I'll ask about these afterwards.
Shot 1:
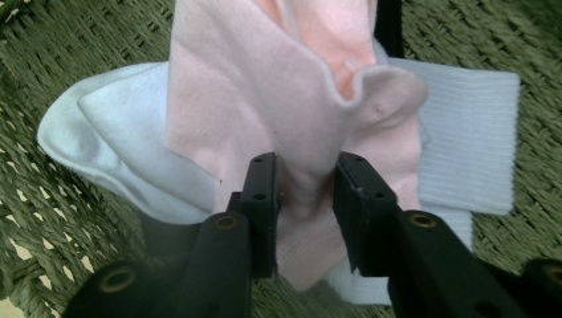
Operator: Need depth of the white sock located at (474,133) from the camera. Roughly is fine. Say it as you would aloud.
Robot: Fourteen centimetres.
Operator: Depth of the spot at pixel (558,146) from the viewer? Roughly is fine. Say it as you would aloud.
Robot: Fifteen centimetres.
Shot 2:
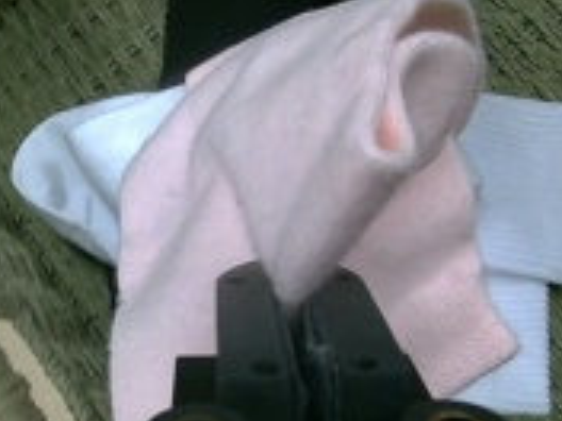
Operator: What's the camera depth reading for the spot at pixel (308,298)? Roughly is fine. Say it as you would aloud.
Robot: Ten centimetres.
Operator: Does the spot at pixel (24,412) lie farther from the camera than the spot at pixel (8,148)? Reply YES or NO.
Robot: NO.
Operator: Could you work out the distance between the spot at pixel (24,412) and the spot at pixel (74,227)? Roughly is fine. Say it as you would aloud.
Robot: Ten centimetres.
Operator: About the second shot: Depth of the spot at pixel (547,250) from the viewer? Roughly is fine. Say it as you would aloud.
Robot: Twenty-six centimetres.
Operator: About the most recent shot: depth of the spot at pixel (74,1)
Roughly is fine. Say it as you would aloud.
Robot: Thirty-two centimetres.
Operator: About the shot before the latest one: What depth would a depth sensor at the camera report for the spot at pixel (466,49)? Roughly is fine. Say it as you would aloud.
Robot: Fifteen centimetres.
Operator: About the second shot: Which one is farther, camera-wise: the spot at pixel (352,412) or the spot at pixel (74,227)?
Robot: The spot at pixel (74,227).
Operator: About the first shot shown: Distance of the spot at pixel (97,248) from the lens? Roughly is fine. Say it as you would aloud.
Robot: Fourteen centimetres.
